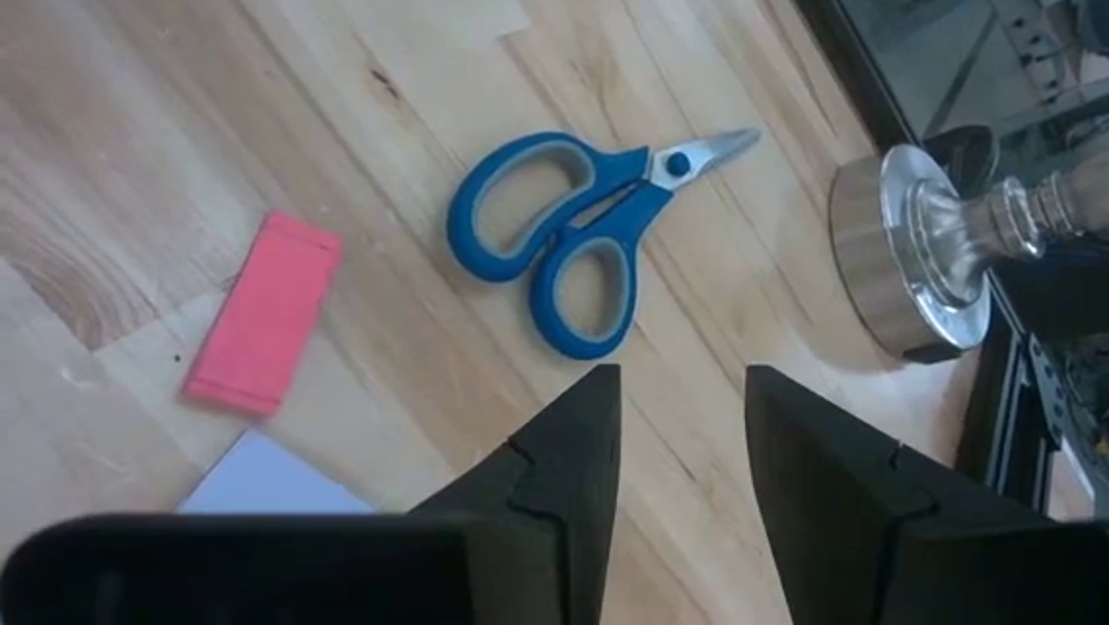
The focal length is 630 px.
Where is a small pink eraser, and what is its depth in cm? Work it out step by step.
Pixel: (244, 365)
Opposite edges: (228, 405), (304, 222)
Apparent span = √((304 - 228)² + (405 - 222)²) = 198 px
Actual span ≈ 4.8 cm
Distance = focal length × actual span / apparent span = 630 × 4.8 / 198 = 15.3 cm
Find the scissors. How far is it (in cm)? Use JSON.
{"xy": [643, 174], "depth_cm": 24.9}
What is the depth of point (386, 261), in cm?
17.9
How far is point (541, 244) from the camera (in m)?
0.20
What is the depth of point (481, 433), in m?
0.18
